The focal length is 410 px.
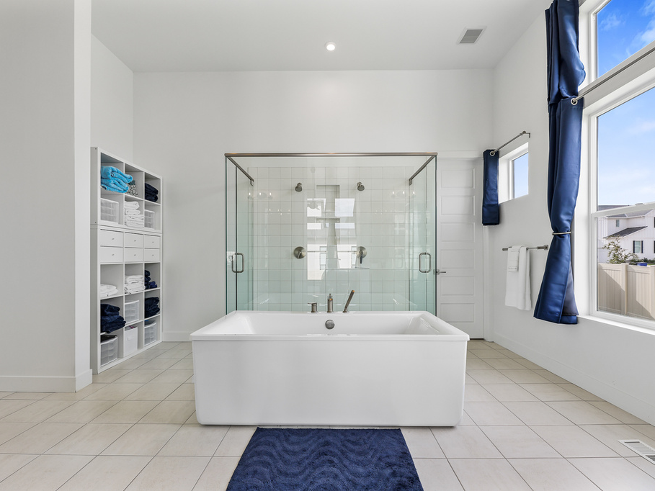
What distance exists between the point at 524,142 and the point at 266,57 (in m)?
2.63

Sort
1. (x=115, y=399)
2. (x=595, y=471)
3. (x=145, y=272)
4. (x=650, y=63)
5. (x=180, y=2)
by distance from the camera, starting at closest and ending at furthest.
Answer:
1. (x=595, y=471)
2. (x=650, y=63)
3. (x=115, y=399)
4. (x=180, y=2)
5. (x=145, y=272)

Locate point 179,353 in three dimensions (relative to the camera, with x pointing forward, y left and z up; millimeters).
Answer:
(3913, 1422, -1031)

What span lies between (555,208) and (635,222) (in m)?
0.47

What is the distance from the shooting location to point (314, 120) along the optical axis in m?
4.42

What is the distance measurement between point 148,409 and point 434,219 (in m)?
2.37

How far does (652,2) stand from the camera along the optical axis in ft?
7.94

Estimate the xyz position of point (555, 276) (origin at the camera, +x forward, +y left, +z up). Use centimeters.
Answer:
(284, -160, -21)

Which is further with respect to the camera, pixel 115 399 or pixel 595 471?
pixel 115 399

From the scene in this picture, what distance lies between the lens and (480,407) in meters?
2.53

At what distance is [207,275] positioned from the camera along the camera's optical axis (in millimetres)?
4418

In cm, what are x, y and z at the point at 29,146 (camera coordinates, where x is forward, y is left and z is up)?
(286, 208, 69)

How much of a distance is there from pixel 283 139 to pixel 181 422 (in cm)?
303

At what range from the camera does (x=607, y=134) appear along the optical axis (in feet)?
9.02

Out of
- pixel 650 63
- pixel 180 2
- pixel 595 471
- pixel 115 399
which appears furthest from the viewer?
pixel 180 2

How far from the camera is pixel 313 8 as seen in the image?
3.34m

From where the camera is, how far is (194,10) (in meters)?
3.36

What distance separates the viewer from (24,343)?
2.86 meters

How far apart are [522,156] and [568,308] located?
176cm

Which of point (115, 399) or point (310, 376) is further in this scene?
point (115, 399)

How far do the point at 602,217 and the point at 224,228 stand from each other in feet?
11.2

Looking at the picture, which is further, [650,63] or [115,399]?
[115,399]

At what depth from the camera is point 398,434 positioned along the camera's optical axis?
216 centimetres
